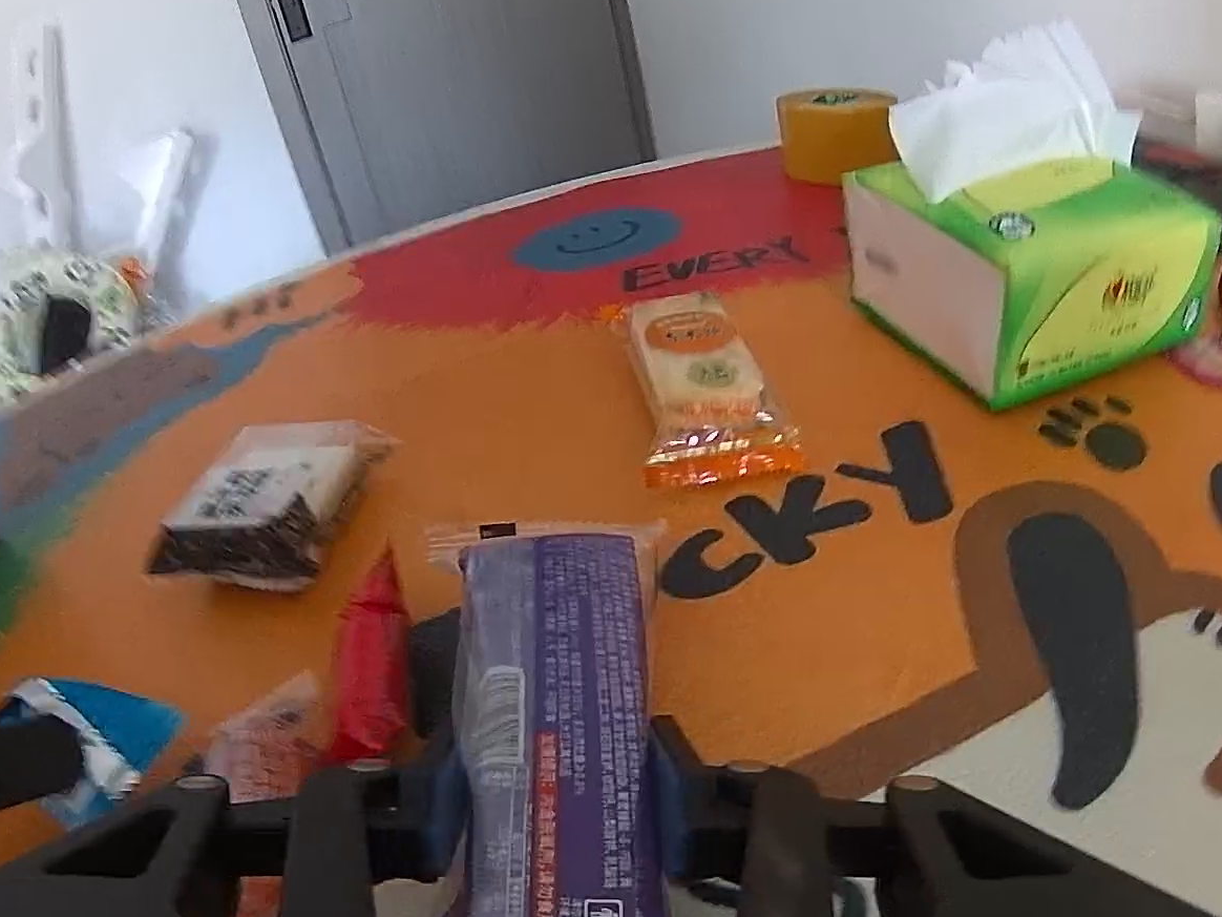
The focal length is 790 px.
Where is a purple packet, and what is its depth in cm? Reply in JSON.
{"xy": [548, 703], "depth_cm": 13.2}
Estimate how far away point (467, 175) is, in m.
1.762
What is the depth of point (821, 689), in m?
0.174
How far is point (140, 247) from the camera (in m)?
1.519
